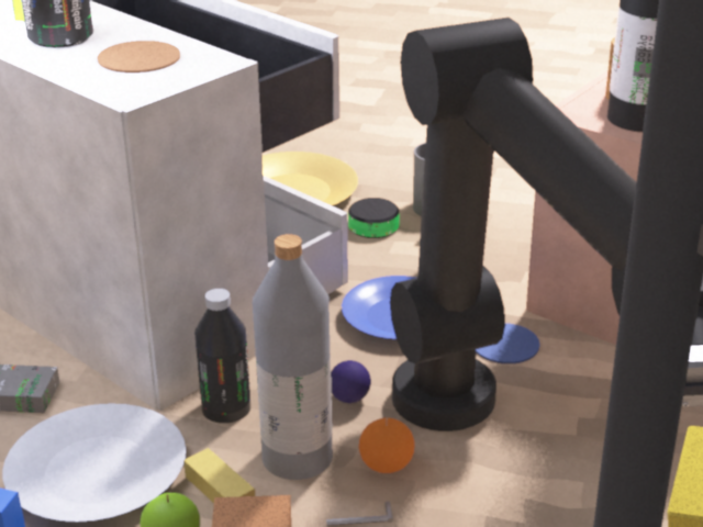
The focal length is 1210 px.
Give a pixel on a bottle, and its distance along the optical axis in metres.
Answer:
(222, 361), 1.519 metres

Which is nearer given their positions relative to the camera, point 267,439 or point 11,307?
point 267,439

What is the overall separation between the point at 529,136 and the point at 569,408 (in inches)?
18.39

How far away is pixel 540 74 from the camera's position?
8.432 feet

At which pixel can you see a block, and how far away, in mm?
[215, 477], 1439 mm

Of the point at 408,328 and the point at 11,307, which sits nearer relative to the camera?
the point at 408,328

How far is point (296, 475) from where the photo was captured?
4.826 feet

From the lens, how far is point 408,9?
292.4 cm

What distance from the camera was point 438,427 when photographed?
154.2 cm

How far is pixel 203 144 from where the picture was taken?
4.859ft

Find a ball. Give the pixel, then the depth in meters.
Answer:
[349,381], 1.568 meters

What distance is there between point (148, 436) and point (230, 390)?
11.7 cm

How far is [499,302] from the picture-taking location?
1.500 m

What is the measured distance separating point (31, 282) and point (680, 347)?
149.2 centimetres

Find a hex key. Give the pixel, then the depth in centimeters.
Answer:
(365, 519), 140.5 centimeters

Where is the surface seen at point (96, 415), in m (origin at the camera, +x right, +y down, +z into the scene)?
(-0.328, 0.195, 1.563)

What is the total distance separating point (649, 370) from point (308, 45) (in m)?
1.385

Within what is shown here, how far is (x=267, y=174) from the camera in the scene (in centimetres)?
216.2

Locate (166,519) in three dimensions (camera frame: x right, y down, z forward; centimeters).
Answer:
(-20.4, 28.3, 133.9)

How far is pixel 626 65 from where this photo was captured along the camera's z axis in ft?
5.068
